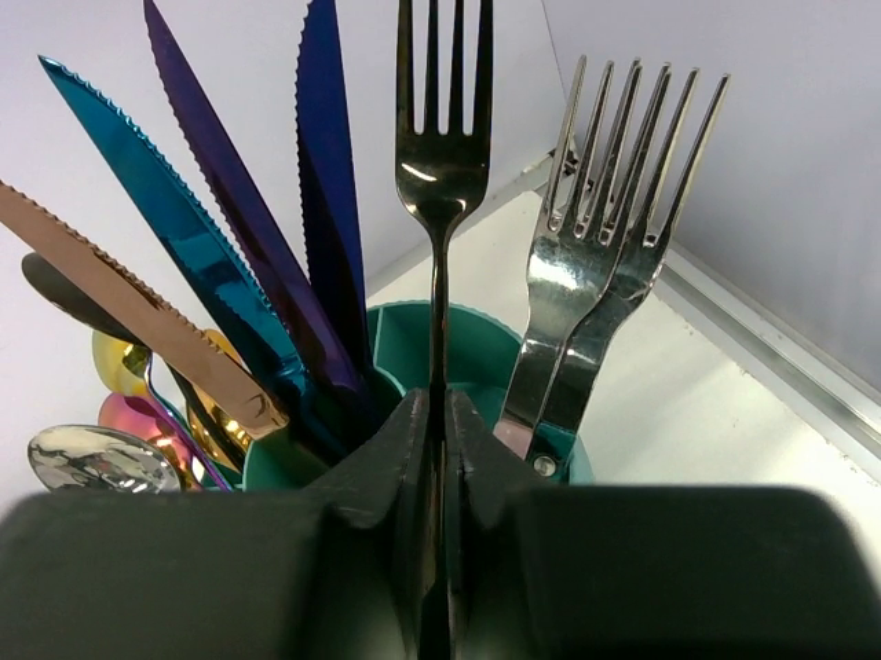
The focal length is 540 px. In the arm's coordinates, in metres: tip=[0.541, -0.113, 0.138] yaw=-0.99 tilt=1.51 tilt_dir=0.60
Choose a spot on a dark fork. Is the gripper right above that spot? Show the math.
Dark fork: at (441, 165)
Where the gripper would land: (435, 403)
Offset right in the image ≈ 0.018 m
Offset up in the image ≈ 0.044 m
Image right, in the arm's axes = (cos(yaw), sin(yaw)) = (cos(-0.99), sin(-0.99)) = (0.549, -0.836)
Image up, in the arm's axes = (-sin(yaw), cos(yaw)) = (0.836, 0.549)
Move = offset right × image right + offset up × image up = 0.018 × (0.549, -0.836) + 0.044 × (0.836, 0.549) = (0.047, 0.009) m
Target = tip + move = (0.541, -0.113) + (0.047, 0.009) = (0.588, -0.104) m
Length of the move = √(0.047² + 0.009²) = 0.048 m
Lined up (within 0.02 m)? 0.048 ≥ 0.02, so no
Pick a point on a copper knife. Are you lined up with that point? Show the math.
Copper knife: at (123, 296)
Where the gripper would land: (435, 403)
Offset right in the image ≈ -0.082 m
Offset up in the image ≈ 0.029 m
Image right, in the arm's axes = (cos(yaw), sin(yaw)) = (cos(-0.99), sin(-0.99)) = (0.549, -0.836)
Image up, in the arm's axes = (-sin(yaw), cos(yaw)) = (0.836, 0.549)
Move = offset right × image right + offset up × image up = -0.082 × (0.549, -0.836) + 0.029 × (0.836, 0.549) = (-0.021, 0.084) m
Target = tip + move = (0.541, -0.113) + (-0.021, 0.084) = (0.520, -0.029) m
Length of the move = √((-0.021)² + 0.084²) = 0.087 m
Lined up (within 0.02 m)? 0.087 ≥ 0.02, so no
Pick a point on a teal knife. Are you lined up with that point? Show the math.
Teal knife: at (181, 234)
Where the gripper would land: (435, 403)
Offset right in the image ≈ -0.060 m
Offset up in the image ≈ 0.042 m
Image right, in the arm's axes = (cos(yaw), sin(yaw)) = (cos(-0.99), sin(-0.99)) = (0.549, -0.836)
Image up, in the arm's axes = (-sin(yaw), cos(yaw)) = (0.836, 0.549)
Move = offset right × image right + offset up × image up = -0.060 × (0.549, -0.836) + 0.042 × (0.836, 0.549) = (0.002, 0.073) m
Target = tip + move = (0.541, -0.113) + (0.002, 0.073) = (0.543, -0.040) m
Length of the move = √(0.002² + 0.073²) = 0.073 m
Lined up (within 0.02 m)? 0.073 ≥ 0.02, so no
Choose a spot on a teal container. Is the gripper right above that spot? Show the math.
Teal container: at (486, 344)
Where the gripper would land: (435, 403)
Offset right in the image ≈ 0.001 m
Offset up in the image ≈ 0.053 m
Image right, in the arm's axes = (cos(yaw), sin(yaw)) = (cos(-0.99), sin(-0.99)) = (0.549, -0.836)
Image up, in the arm's axes = (-sin(yaw), cos(yaw)) = (0.836, 0.549)
Move = offset right × image right + offset up × image up = 0.001 × (0.549, -0.836) + 0.053 × (0.836, 0.549) = (0.045, 0.028) m
Target = tip + move = (0.541, -0.113) + (0.045, 0.028) = (0.586, -0.085) m
Length of the move = √(0.045² + 0.028²) = 0.053 m
Lined up (within 0.02 m)? 0.053 ≥ 0.02, so no
